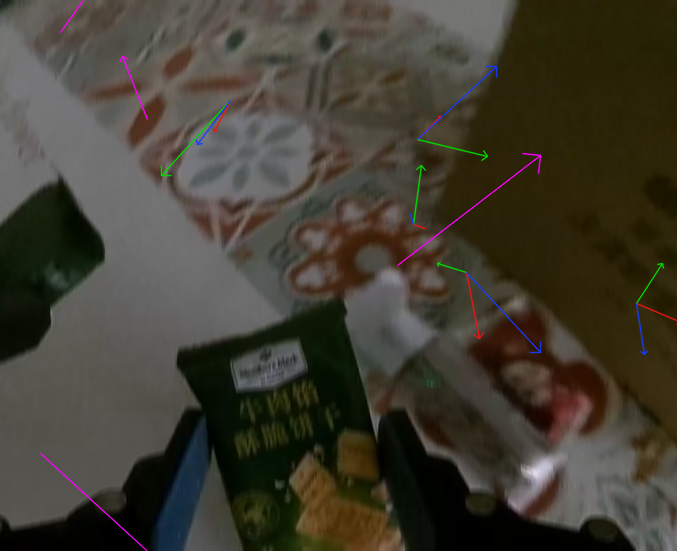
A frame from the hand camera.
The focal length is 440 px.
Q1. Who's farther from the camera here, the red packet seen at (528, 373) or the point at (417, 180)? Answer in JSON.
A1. {"value": "point at (417, 180)"}

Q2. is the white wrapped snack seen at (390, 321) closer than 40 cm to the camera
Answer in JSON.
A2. {"value": true}

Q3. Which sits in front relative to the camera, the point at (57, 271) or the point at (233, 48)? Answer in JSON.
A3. {"value": "point at (57, 271)"}

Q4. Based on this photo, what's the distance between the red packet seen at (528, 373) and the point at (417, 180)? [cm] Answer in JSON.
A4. {"value_cm": 11.5}

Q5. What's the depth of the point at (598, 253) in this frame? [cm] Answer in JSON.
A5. {"value_cm": 14.7}

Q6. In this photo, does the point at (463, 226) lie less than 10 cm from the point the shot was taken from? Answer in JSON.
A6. {"value": false}

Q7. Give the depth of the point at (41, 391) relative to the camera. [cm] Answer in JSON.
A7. {"value_cm": 14.4}

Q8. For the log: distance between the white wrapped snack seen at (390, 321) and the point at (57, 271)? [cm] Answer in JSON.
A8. {"value_cm": 11.4}

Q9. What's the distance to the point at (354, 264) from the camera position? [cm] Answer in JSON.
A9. {"value_cm": 19.1}

